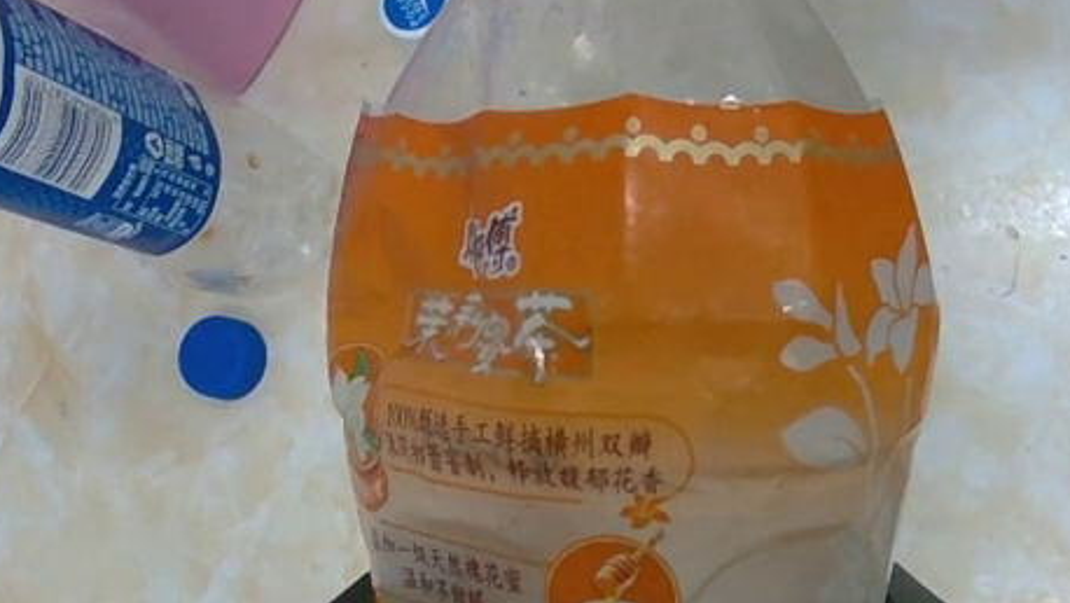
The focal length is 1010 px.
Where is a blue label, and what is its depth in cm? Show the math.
Position in the image: (92, 160)
Endpoints: (55, 225), (112, 42)
Size in the image = sqrt((112 - 55)**2 + (225 - 42)**2) = 192 px
Real size ~ 5.2 cm
Distance from the camera = focal length * real size / size in the image = 1010 * 5.2 / 192 = 27.4 cm
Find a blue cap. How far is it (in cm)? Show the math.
Position in the image: (223, 349)
Endpoints: (181, 344), (263, 371)
Size in the image = sqrt((263 - 181)**2 + (371 - 344)**2) = 86 px
Real size ~ 3.1 cm
Distance from the camera = focal length * real size / size in the image = 1010 * 3.1 / 86 = 36.4 cm
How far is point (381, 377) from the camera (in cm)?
9.0
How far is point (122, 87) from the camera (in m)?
0.269
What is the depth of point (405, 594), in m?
0.097
